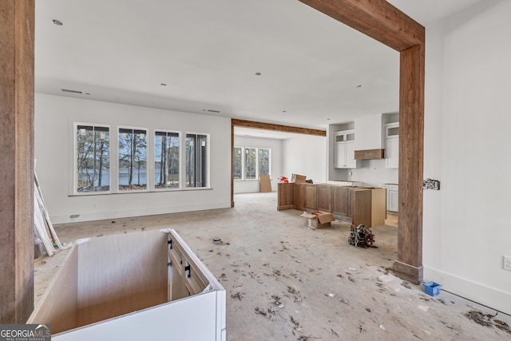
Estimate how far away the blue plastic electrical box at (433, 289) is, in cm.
234.4
